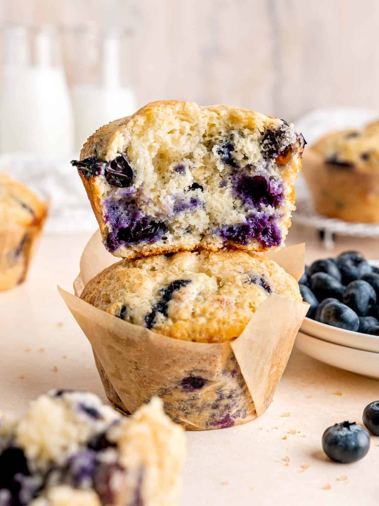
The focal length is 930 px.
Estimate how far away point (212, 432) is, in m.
0.328
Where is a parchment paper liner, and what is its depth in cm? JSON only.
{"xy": [191, 364], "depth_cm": 31.1}
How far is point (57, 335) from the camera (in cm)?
42.1
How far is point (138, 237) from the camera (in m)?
0.341
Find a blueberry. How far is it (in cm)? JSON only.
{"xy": [345, 442], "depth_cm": 30.5}
